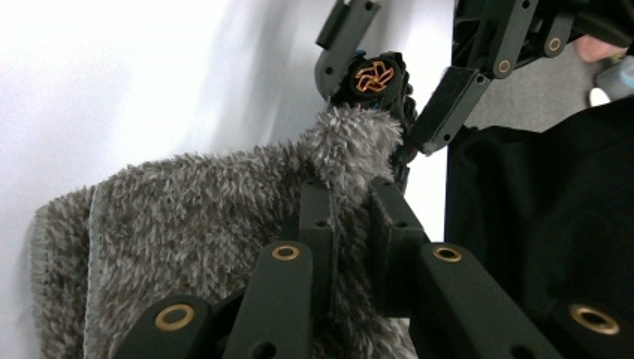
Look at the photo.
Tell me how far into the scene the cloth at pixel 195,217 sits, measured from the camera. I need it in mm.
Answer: 96 millimetres
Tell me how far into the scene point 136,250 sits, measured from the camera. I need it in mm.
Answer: 93 millimetres
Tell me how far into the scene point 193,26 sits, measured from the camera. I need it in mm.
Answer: 168 millimetres
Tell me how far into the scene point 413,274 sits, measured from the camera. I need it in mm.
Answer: 73 millimetres
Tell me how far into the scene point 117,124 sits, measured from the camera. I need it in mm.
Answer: 143 millimetres
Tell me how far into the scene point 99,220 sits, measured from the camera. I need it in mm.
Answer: 96 millimetres
